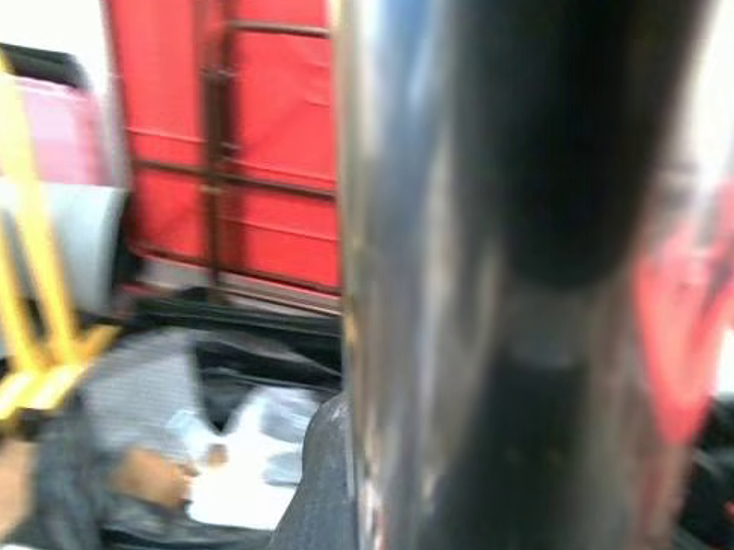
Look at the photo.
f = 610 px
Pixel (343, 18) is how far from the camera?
approx. 6.9 cm
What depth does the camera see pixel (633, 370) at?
approx. 7.1 cm
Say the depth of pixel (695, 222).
approx. 7.0 cm
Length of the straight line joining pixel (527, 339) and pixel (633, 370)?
approx. 1.4 cm
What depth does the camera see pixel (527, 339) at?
approx. 6.8 cm
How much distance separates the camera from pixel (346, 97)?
approx. 7.0 cm
